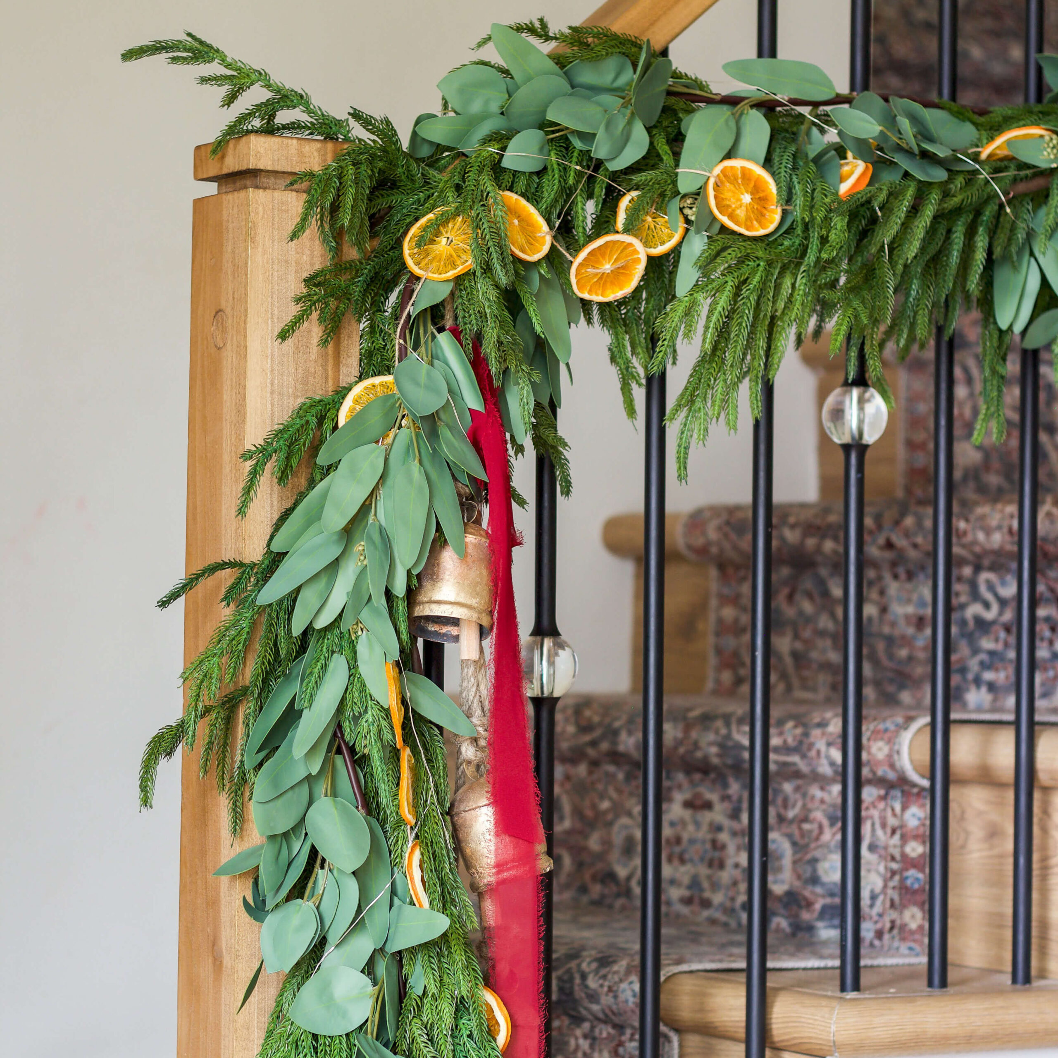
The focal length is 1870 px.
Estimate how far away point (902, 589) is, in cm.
269.3
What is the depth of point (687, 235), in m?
1.580
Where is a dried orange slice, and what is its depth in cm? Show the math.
Pixel: (396, 701)
Opposite edges: (390, 661), (401, 748)
Size in pixels = √((401 - 390)² + (748 - 661)²) = 88 px
Physical size ≈ 7.0 cm
Depth = focal length × physical size / size in pixels = 1870 × 7.0 / 88 = 148.8 cm
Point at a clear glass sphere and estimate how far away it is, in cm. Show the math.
Pixel: (855, 415)
Opposite edges: (823, 417), (888, 414)
Size in pixels = √((888 - 823)² + (417 - 414)²) = 65 px
Physical size ≈ 6.3 cm
Depth = focal length × physical size / size in pixels = 1870 × 6.3 / 65 = 181.2 cm
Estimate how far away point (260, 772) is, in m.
1.490
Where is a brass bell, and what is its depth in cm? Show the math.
Pixel: (453, 589)
Opposite edges: (430, 638), (482, 528)
Size in pixels = √((482 - 430)² + (638 - 528)²) = 122 px
Physical size ≈ 10.0 cm
Depth = focal length × physical size / size in pixels = 1870 × 10.0 / 122 = 153.3 cm
